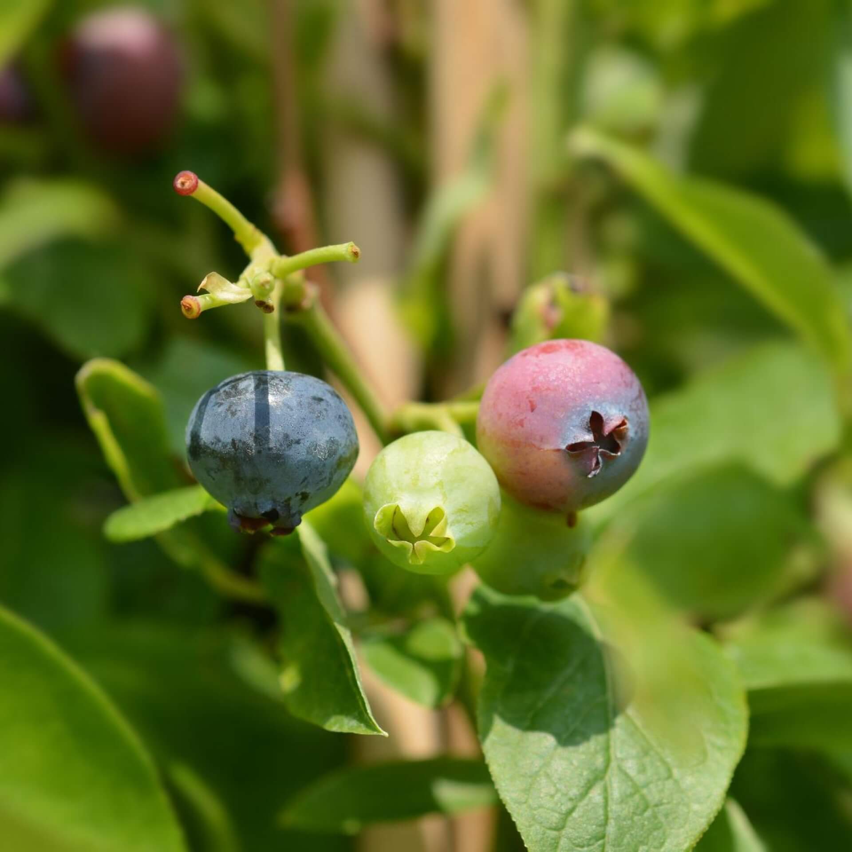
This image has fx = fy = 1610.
If you measured straight from the pink blueberry near column 563, row 425 to the ripe blue blueberry near column 270, row 447 with a ruler, what would you get in cm? Digits only.
=> 2.4
Depth estimate for the pink blueberry near column 563, row 425, please. In cm, please. Digits only.
=> 12.9
Report the depth value at the blueberry cluster. In cm, please. Digits only.
=> 12.5
Which is nearest the camera out of the green unripe blueberry near column 430, row 502 and the spot at pixel column 699, row 537?
=> green unripe blueberry near column 430, row 502
is the camera less than 30 cm away from the ripe blue blueberry near column 270, row 447
Return a boolean.
=> true
So how far away from us is the blueberry calyx crown near column 413, row 535 in this picture in cm? Digits only.
=> 12.7
